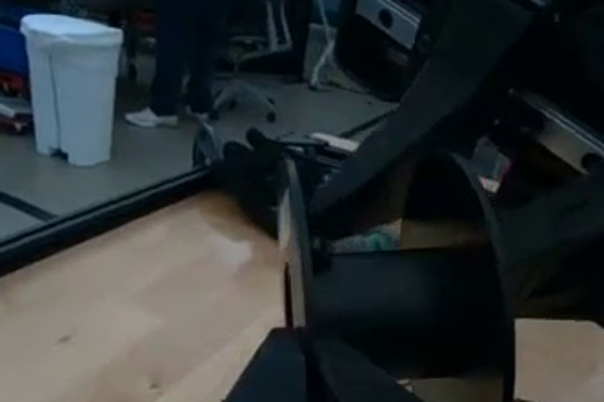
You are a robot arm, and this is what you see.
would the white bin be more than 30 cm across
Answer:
Yep.
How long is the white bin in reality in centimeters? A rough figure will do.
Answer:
63
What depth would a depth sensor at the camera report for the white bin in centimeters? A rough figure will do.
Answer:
242
